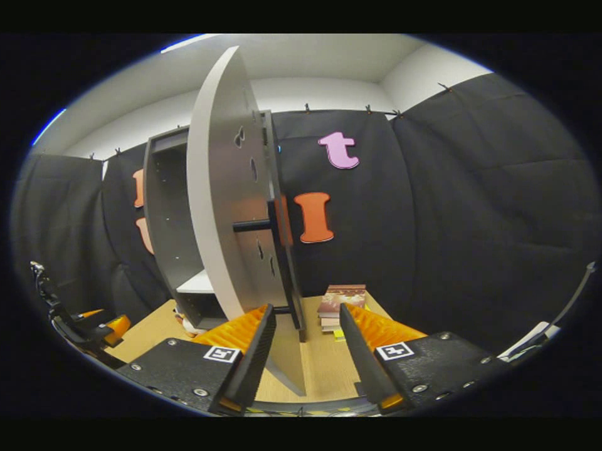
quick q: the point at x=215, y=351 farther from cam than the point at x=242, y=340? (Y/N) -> N
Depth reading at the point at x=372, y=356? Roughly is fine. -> Around 63 millimeters.
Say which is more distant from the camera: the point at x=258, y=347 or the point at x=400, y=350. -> The farther one is the point at x=258, y=347.
